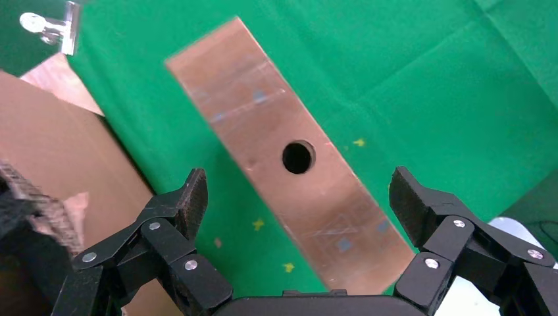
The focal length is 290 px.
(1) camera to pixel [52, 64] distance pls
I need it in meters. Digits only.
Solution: 0.348
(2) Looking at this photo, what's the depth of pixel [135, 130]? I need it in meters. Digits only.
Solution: 0.359
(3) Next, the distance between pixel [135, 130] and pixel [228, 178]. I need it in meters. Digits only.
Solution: 0.131
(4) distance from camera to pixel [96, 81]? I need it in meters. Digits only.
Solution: 0.355
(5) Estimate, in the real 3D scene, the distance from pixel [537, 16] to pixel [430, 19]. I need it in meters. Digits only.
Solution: 0.173
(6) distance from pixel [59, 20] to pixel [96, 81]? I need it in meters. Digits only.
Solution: 0.085
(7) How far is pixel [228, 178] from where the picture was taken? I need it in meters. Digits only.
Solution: 0.375
